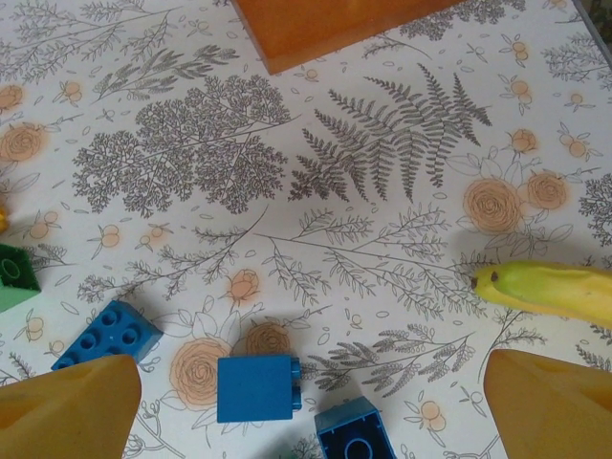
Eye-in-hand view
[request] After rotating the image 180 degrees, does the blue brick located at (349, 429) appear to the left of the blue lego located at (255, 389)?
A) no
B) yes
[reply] B)
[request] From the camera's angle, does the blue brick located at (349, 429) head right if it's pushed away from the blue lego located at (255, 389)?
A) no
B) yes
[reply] B)
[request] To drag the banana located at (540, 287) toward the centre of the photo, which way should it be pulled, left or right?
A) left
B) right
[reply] A)
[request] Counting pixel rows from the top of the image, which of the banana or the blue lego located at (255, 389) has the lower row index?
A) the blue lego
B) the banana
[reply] B)
